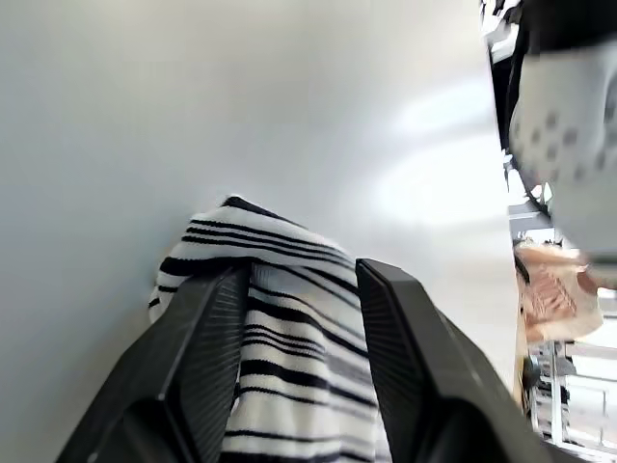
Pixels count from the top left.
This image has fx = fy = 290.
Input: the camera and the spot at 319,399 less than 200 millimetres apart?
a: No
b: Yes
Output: b
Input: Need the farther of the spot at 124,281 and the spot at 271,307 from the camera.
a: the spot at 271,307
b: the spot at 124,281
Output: a
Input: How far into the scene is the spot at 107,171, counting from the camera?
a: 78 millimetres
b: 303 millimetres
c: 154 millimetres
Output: a
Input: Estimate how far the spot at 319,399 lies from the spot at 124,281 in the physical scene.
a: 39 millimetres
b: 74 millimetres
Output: b
